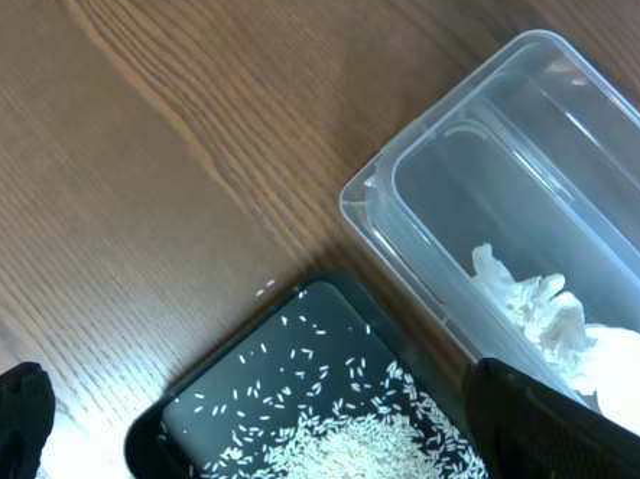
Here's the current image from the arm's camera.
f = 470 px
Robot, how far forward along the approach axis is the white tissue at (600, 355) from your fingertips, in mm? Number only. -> 159
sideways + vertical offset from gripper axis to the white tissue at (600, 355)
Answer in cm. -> 22.2 right and 13.6 down
